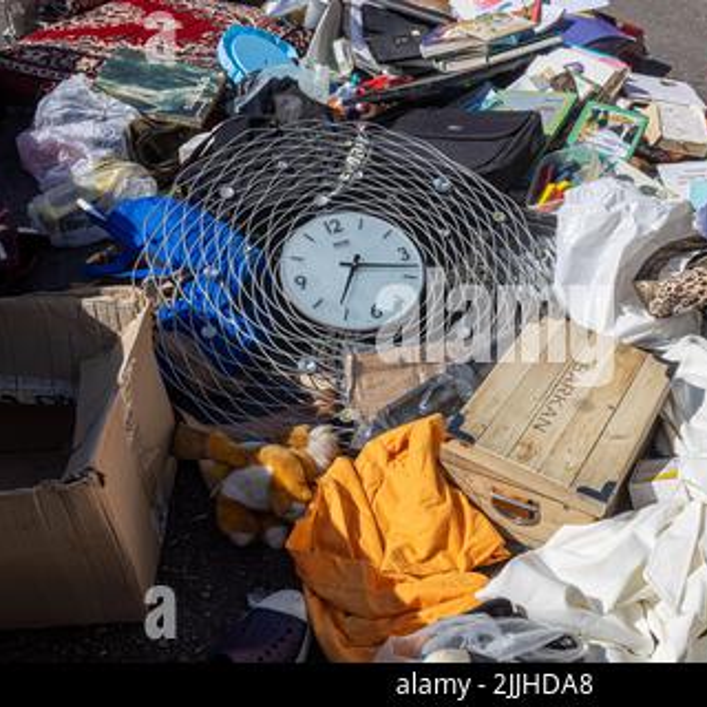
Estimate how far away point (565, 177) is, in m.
3.377
